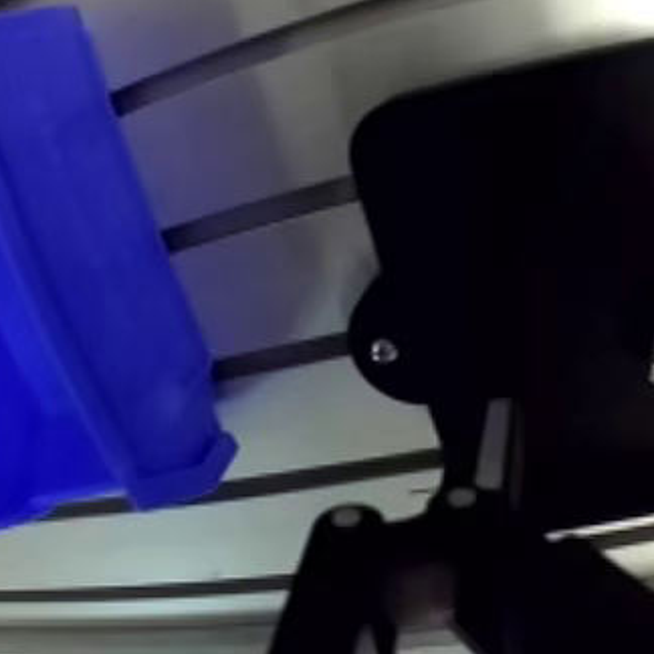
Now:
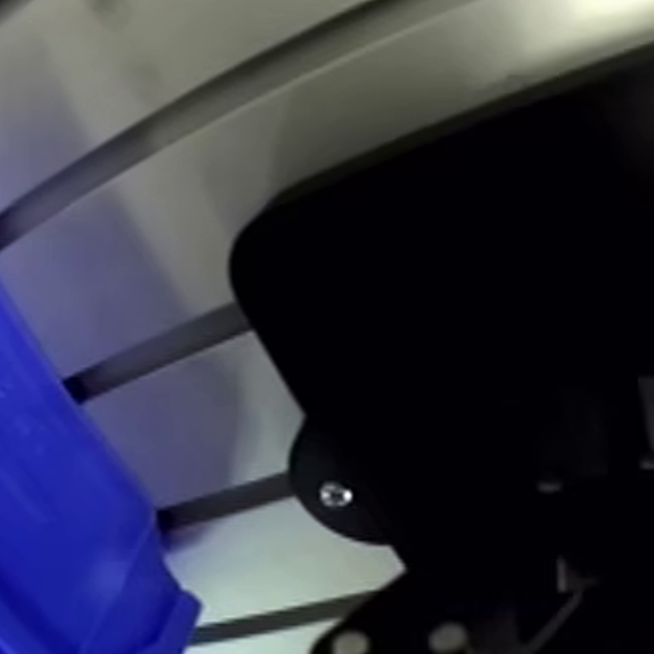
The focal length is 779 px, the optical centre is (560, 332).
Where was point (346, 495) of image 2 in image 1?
[392, 353]
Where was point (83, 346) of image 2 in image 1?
[189, 202]
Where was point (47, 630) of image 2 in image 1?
[120, 422]
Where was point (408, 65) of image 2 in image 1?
[511, 18]
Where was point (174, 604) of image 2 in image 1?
[215, 443]
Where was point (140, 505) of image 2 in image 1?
[202, 351]
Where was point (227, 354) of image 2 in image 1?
[315, 225]
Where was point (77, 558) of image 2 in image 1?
[151, 374]
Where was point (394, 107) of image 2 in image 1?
[495, 47]
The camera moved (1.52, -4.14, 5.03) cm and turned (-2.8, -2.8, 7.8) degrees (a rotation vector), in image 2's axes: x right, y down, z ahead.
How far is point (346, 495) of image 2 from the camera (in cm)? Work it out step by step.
In image 1: (392, 353)
Lens distortion: too large to triangulate
Estimated depth ≈ 19.3 cm
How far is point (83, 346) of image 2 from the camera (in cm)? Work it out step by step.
In image 1: (189, 202)
Lens distortion: too large to triangulate
Estimated depth ≈ 18.2 cm
